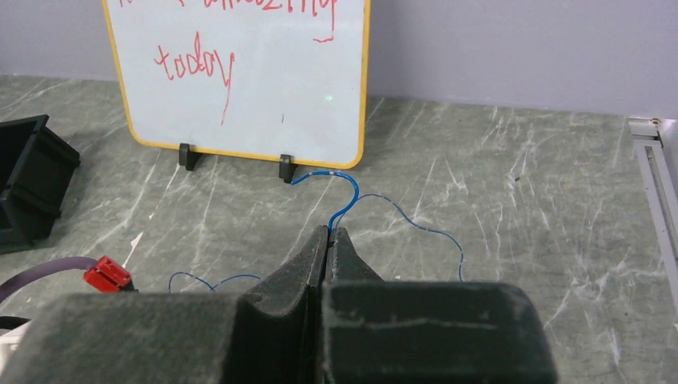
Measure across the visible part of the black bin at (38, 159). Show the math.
Actual size ≈ 17.2 cm
Edge pixels: (39, 115), (39, 239)
Size in the image = 239 − 115 = 124 px
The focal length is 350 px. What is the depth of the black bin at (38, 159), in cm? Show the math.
Distance = focal length × actual size / size in the image = 350 × 17.2 / 124 = 48.5 cm
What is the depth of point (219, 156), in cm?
50.5
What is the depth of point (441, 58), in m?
0.457
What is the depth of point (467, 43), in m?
0.432
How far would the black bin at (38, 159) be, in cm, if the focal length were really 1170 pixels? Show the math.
Distance = focal length × actual size / size in the image = 1170 × 17.2 / 124 = 162.3 cm
